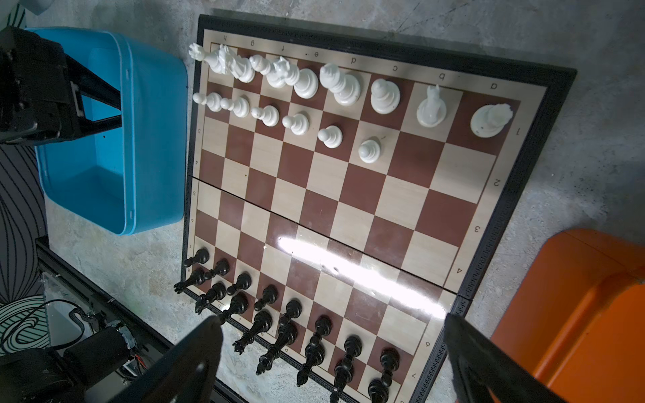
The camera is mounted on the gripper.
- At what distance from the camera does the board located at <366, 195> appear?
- 17.9 cm
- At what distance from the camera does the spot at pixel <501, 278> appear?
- 16.7 cm
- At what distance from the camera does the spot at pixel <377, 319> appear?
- 19.2 cm
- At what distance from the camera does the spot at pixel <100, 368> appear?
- 32.4 cm
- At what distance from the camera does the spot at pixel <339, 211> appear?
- 18.9 cm
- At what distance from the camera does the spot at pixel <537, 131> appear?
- 13.6 cm
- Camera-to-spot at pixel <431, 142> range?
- 15.7 cm
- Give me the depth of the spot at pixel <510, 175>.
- 14.3 cm
